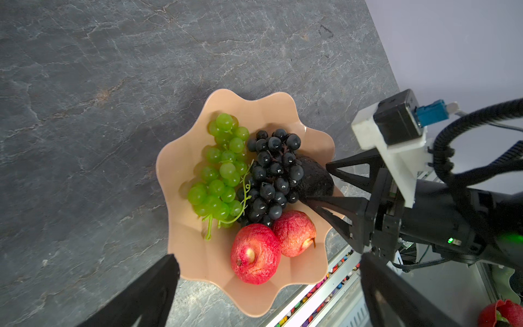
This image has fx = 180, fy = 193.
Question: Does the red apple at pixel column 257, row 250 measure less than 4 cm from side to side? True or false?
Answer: False.

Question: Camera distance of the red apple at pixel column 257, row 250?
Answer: 20.1 cm.

